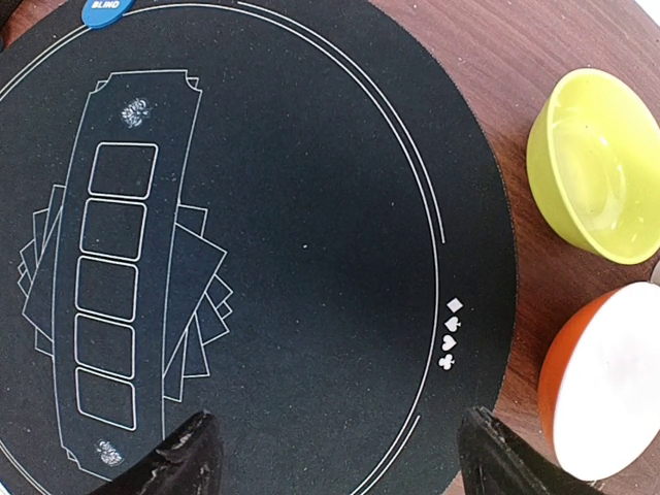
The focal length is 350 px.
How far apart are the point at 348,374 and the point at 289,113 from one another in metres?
0.147

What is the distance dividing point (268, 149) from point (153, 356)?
134 mm

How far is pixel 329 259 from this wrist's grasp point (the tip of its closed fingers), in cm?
10.2

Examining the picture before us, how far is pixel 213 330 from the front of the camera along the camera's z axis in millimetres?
177

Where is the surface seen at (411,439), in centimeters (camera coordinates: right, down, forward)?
(4.5, 11.4, 17.9)

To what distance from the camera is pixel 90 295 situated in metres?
0.174

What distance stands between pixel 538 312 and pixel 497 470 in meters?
0.149

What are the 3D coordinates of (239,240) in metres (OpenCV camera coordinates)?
(-0.050, -0.002, 0.181)

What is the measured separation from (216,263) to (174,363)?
63mm

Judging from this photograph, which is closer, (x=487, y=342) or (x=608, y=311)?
(x=608, y=311)

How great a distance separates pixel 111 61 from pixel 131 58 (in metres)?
0.016

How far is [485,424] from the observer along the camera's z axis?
78mm

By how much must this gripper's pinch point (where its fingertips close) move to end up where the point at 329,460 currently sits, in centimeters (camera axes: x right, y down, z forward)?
(-0.5, 7.0, 8.4)

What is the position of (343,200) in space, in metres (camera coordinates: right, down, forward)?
(0.005, -0.023, 0.185)

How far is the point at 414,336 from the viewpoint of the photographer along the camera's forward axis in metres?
0.183

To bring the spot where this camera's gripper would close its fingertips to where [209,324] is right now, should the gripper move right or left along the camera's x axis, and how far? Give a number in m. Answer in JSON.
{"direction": "left", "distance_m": 0.069}

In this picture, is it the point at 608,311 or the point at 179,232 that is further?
the point at 179,232

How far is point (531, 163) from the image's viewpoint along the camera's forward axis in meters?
0.170

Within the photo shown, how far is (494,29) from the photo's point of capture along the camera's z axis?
0.200 m

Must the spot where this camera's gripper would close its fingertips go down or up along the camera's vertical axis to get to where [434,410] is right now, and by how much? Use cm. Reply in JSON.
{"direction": "down", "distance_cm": 4.1}

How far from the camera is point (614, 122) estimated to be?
0.549 feet

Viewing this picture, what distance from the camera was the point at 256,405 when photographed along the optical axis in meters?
0.176

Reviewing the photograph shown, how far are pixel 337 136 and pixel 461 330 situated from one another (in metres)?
0.128

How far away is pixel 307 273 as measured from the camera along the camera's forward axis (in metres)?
0.182

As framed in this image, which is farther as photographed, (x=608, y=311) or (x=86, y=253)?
(x=86, y=253)
